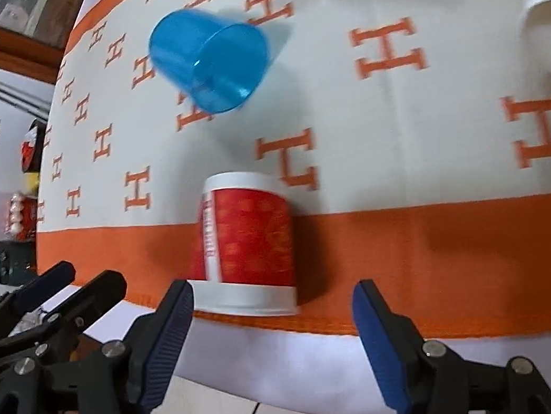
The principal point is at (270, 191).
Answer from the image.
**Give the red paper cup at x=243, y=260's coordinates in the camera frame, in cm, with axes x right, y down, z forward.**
-1.4, 3.0, 15.9

